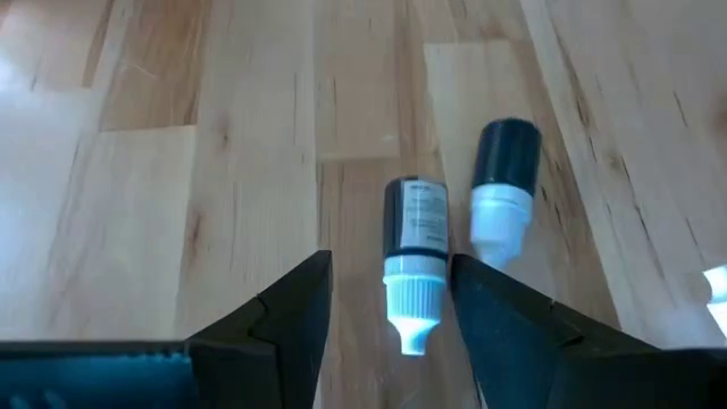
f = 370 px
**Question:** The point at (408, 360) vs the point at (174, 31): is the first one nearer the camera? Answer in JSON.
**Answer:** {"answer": true}

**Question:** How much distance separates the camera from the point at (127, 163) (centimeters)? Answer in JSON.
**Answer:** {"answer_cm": 13.1}

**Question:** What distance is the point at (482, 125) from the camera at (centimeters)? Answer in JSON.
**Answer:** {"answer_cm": 13.3}

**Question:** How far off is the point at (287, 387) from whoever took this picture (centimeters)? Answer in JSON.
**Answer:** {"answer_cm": 6.5}

